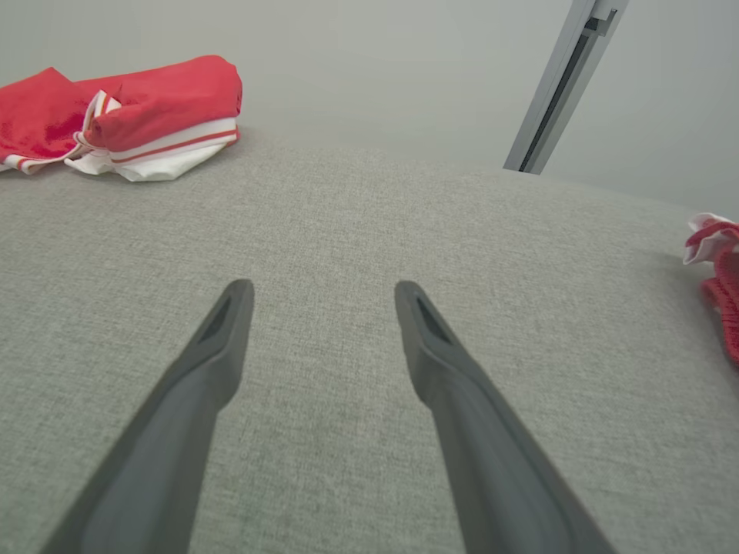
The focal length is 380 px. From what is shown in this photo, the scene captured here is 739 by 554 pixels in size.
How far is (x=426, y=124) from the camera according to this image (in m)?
0.635

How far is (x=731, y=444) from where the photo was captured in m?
0.169

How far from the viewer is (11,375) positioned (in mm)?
138

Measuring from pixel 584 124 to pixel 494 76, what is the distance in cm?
17.7

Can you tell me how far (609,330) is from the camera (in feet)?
0.686

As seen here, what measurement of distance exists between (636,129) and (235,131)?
649 millimetres

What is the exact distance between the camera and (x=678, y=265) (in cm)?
27.4

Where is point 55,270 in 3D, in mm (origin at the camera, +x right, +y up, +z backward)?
(-164, 3, -180)

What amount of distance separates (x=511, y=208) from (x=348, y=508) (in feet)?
0.821

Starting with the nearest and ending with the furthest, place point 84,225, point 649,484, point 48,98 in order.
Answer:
point 649,484 → point 84,225 → point 48,98

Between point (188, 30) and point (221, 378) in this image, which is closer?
point (221, 378)

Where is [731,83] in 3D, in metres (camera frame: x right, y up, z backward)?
(0.547, 0.292, -0.570)

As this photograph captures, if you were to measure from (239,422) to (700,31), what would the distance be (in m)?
0.767

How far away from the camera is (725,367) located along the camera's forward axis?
0.203 meters

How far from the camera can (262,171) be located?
0.290 meters

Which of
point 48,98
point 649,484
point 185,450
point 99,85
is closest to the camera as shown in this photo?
point 185,450

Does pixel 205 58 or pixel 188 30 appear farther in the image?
pixel 188 30

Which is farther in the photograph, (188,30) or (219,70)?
(188,30)

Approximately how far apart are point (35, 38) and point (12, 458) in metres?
0.804

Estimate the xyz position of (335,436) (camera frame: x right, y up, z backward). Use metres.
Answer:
(-0.013, -0.061, -0.144)

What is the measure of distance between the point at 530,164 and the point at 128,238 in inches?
26.43

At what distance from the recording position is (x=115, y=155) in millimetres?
227

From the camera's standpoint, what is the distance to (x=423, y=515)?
130 mm
